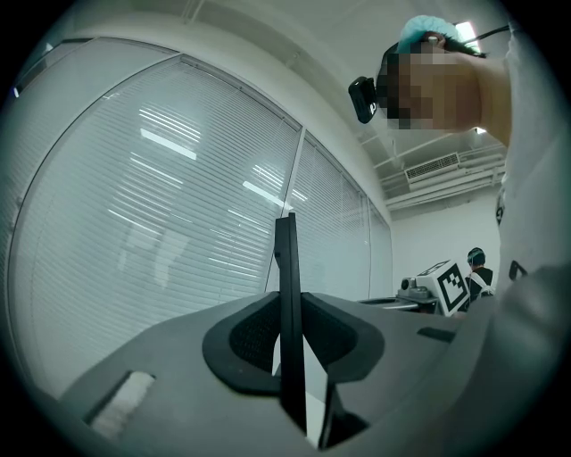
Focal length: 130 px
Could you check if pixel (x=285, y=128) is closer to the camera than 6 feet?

Yes

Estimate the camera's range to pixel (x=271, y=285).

1.6 feet

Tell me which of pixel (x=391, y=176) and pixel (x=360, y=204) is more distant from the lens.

Pixel (x=391, y=176)

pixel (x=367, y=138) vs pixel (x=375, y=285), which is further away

Pixel (x=367, y=138)

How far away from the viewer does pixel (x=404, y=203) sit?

5.6 feet

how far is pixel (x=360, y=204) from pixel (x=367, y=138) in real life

4.5 feet

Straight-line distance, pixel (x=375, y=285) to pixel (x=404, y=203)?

4.9 feet

